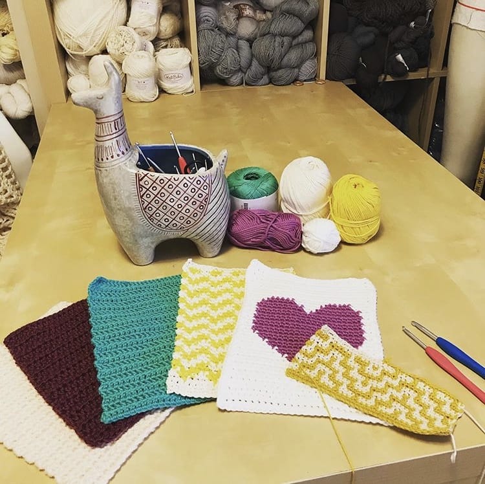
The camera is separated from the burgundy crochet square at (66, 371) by 94.5 centimeters.
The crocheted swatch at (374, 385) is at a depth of 90.9 centimeters.
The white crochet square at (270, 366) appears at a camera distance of 94.5 centimeters.
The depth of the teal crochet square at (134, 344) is 96.9 centimeters.
